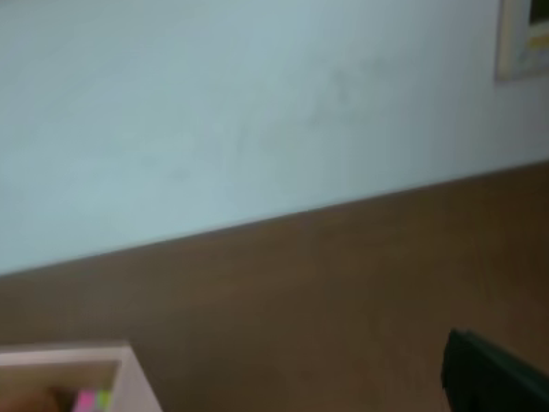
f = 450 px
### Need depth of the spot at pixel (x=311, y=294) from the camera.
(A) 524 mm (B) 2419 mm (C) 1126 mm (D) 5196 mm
(A)

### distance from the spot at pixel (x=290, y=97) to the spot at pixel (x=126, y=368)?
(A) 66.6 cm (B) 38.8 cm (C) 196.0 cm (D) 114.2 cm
(B)

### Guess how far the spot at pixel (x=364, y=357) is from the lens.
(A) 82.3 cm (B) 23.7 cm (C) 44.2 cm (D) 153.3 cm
(C)

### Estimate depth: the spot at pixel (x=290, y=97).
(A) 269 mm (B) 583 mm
(B)

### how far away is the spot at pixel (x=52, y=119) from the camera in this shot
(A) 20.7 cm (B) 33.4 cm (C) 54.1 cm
(C)

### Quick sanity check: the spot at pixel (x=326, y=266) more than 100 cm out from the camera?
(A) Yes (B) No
(B)

